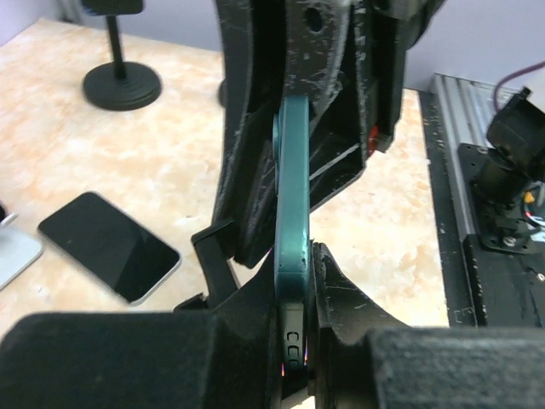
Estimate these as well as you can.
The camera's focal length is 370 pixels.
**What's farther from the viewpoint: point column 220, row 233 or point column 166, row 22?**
Probably point column 166, row 22.

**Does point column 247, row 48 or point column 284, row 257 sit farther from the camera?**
Point column 247, row 48 is the farther one.

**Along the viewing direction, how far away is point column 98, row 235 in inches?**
Around 16.0 inches.

